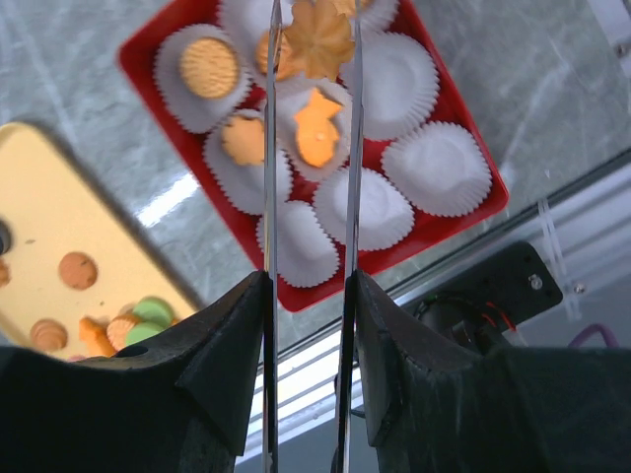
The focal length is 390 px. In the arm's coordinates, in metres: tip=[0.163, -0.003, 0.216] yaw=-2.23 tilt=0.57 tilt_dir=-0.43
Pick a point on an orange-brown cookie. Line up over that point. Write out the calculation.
Orange-brown cookie: pixel (77, 268)
Going straight down, the gripper lands at: (354, 181)
Offset right in the picture ≈ -0.292 m
Offset up in the picture ≈ -0.097 m
Picture right, in the arm's axes = (cos(yaw), sin(yaw)) = (cos(-2.23), sin(-2.23)) = (-0.612, -0.790)
Picture up, in the arm's axes = (-sin(yaw), cos(yaw)) = (0.790, -0.612)
Move = offset right × picture right + offset up × picture up = -0.292 × (-0.612, -0.790) + (-0.097) × (0.790, -0.612) = (0.102, 0.290) m
Target = tip + move = (0.163, -0.003) + (0.102, 0.290) = (0.265, 0.287) m
Distance to move = √(0.102² + 0.290²) = 0.307 m
Already lined up (within 0.02 m)? 0.307 ≥ 0.02, so no
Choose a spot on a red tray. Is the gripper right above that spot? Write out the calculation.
Red tray: pixel (130, 54)
Going straight down, the gripper lands at: (354, 181)
Offset right in the picture ≈ -0.165 m
Offset up in the picture ≈ 0.102 m
Picture right, in the arm's axes = (cos(yaw), sin(yaw)) = (cos(-2.23), sin(-2.23)) = (-0.612, -0.790)
Picture up, in the arm's axes = (-sin(yaw), cos(yaw)) = (0.790, -0.612)
Move = offset right × picture right + offset up × picture up = -0.165 × (-0.612, -0.790) + 0.102 × (0.790, -0.612) = (0.182, 0.068) m
Target = tip + move = (0.163, -0.003) + (0.182, 0.068) = (0.345, 0.065) m
Distance to move = √(0.182² + 0.068²) = 0.194 m
Lined up (within 0.02 m)? 0.194 ≥ 0.02, so no
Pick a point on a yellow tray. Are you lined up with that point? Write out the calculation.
Yellow tray: pixel (55, 217)
Going straight down, the gripper lands at: (354, 181)
Offset right in the picture ≈ -0.311 m
Offset up in the picture ≈ -0.043 m
Picture right, in the arm's axes = (cos(yaw), sin(yaw)) = (cos(-2.23), sin(-2.23)) = (-0.612, -0.790)
Picture up, in the arm's axes = (-sin(yaw), cos(yaw)) = (0.790, -0.612)
Move = offset right × picture right + offset up × picture up = -0.311 × (-0.612, -0.790) + (-0.043) × (0.790, -0.612) = (0.156, 0.272) m
Target = tip + move = (0.163, -0.003) + (0.156, 0.272) = (0.319, 0.269) m
Distance to move = √(0.156² + 0.272²) = 0.314 m
Lined up (within 0.02 m)? 0.314 ≥ 0.02, so no
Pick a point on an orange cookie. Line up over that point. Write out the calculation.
Orange cookie: pixel (49, 335)
Going straight down, the gripper lands at: (354, 181)
Offset right in the picture ≈ -0.344 m
Offset up in the picture ≈ -0.182 m
Picture right, in the arm's axes = (cos(yaw), sin(yaw)) = (cos(-2.23), sin(-2.23)) = (-0.612, -0.790)
Picture up, in the arm's axes = (-sin(yaw), cos(yaw)) = (0.790, -0.612)
Move = offset right × picture right + offset up × picture up = -0.344 × (-0.612, -0.790) + (-0.182) × (0.790, -0.612) = (0.067, 0.383) m
Target = tip + move = (0.163, -0.003) + (0.067, 0.383) = (0.230, 0.380) m
Distance to move = √(0.067² + 0.383²) = 0.389 m
Already lined up (within 0.02 m)? 0.389 ≥ 0.02, so no
